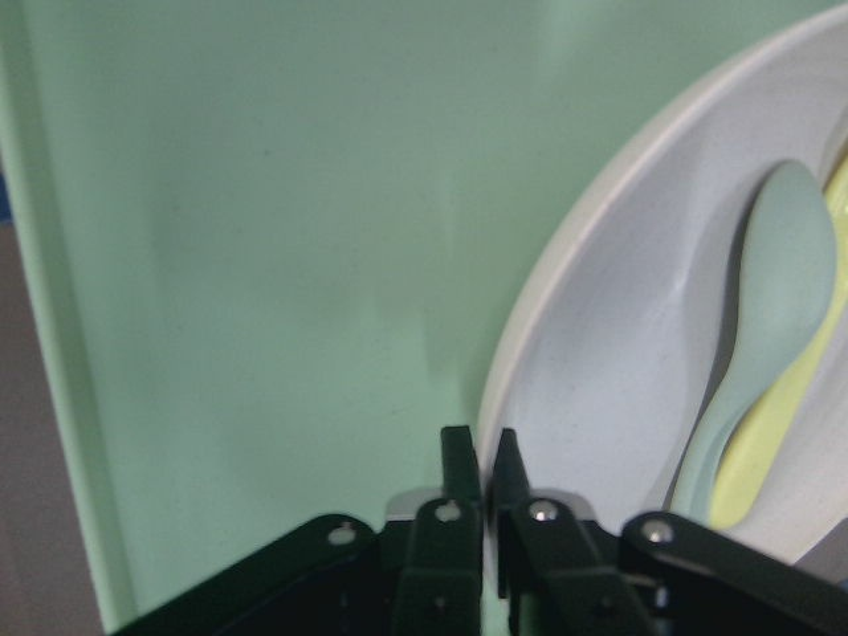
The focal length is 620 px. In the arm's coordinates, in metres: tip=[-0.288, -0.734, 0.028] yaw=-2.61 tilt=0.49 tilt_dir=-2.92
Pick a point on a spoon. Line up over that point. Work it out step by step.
Spoon: pixel (790, 245)
Where the gripper would land: (432, 418)
Error right in the picture: about 0.093 m
Error up in the picture: about 0.049 m
Picture right, in the arm's axes = (cos(yaw), sin(yaw)) = (cos(-2.61), sin(-2.61)) = (-0.862, -0.507)
Picture up, in the arm's axes = (-sin(yaw), cos(yaw)) = (0.507, -0.862)
Move = error right * picture right + error up * picture up = 0.093 * (-0.862, -0.507) + 0.049 * (0.507, -0.862) = (-0.055, -0.089) m
New position = tip + move = (-0.288, -0.734) + (-0.055, -0.089) = (-0.343, -0.823) m
Length of the move = sqrt((-0.055)^2 + (-0.089)^2) = 0.105 m
Lined up before moving (within 0.02 m)? 0.105 >= 0.02, so no
